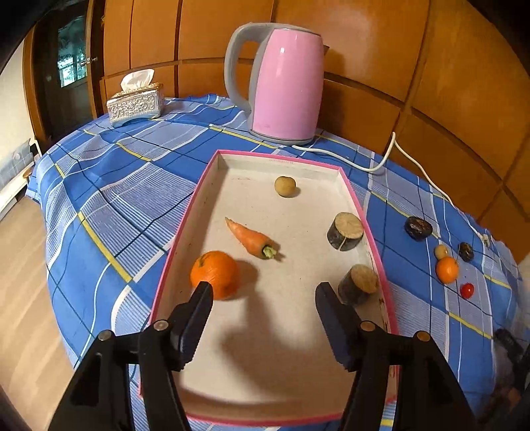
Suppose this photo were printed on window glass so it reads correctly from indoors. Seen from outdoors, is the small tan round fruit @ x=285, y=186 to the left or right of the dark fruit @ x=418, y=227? Right
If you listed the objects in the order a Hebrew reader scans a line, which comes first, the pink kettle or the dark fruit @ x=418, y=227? The dark fruit
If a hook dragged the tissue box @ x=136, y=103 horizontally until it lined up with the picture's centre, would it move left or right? Right
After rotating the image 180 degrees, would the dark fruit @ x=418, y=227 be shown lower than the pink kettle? No
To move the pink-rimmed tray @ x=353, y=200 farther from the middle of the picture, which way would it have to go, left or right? Right
